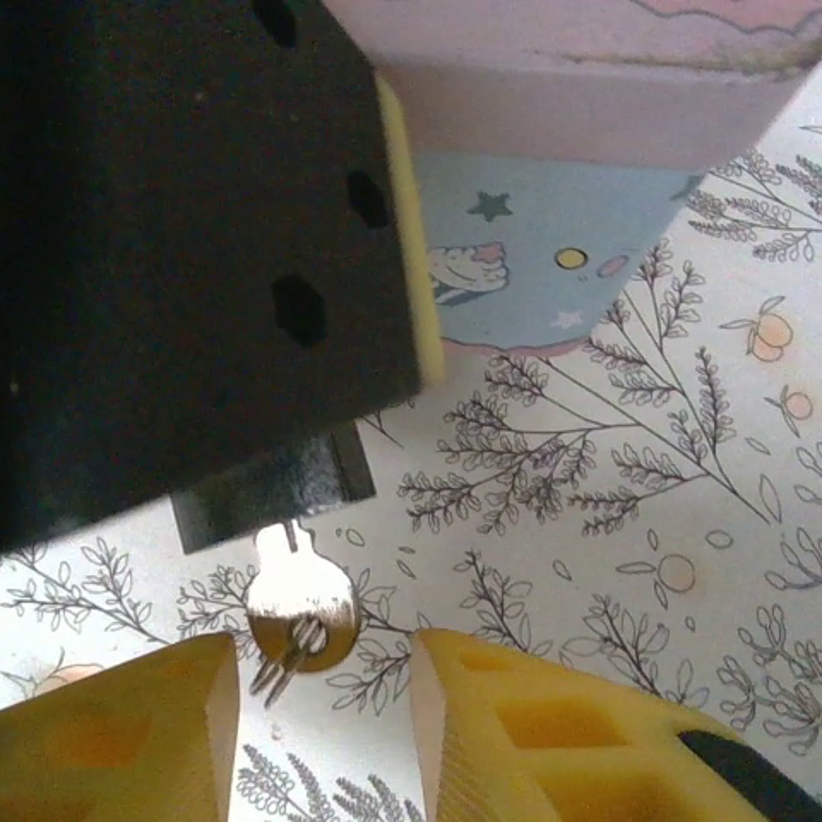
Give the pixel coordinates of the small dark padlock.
<273, 492>
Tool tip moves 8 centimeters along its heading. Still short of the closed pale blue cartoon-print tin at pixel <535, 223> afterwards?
no
